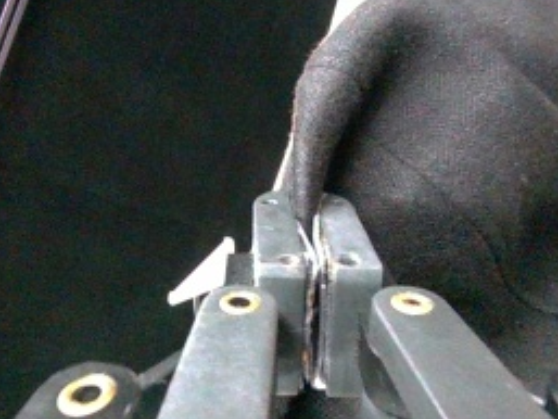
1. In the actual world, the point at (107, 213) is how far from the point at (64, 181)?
0.15m
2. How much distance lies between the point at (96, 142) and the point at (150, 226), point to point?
0.29m
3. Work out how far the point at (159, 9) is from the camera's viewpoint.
1.25m
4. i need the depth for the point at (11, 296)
1.20m
